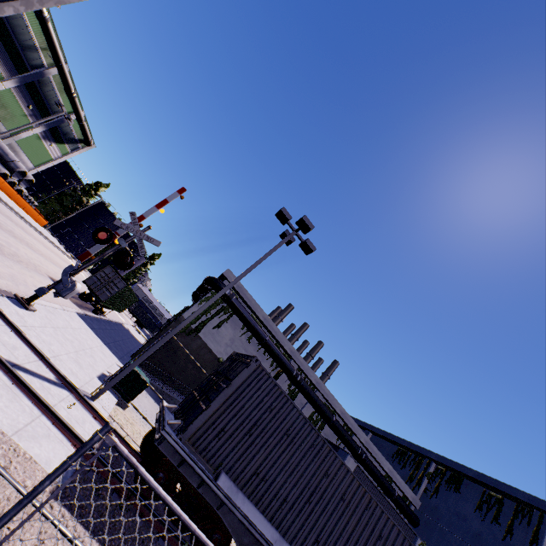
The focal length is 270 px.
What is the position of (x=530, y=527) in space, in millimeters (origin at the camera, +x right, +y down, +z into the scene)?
(20198, 19997, 21438)

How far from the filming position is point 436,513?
87.4 feet

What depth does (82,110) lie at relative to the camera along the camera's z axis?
1623 inches

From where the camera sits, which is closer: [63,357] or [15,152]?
[63,357]

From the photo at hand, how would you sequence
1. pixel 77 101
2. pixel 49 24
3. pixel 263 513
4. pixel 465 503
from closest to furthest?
pixel 263 513 < pixel 465 503 < pixel 49 24 < pixel 77 101

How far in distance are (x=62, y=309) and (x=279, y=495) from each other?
13.5 metres

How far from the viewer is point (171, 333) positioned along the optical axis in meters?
9.70

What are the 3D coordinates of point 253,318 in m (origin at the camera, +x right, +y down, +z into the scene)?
(-1.84, 4.38, 26.19)

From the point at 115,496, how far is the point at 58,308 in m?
10.8

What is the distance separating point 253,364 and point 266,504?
3442 mm

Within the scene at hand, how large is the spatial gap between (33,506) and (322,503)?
6739mm

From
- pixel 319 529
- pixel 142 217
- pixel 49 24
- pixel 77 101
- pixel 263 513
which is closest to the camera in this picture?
pixel 263 513

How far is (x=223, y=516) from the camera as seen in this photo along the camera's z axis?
645 cm

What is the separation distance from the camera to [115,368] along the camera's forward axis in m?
14.3

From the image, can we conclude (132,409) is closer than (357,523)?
No

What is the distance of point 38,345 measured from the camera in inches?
321

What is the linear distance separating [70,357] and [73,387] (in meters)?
2.52

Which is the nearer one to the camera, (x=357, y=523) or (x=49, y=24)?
(x=357, y=523)

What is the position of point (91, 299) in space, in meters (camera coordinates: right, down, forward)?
(-15.79, 2.27, 23.78)

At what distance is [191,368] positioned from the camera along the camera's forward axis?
23281 millimetres

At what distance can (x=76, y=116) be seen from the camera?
39750 millimetres

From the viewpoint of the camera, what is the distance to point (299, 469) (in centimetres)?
742

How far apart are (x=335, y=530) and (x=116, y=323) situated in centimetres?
3011
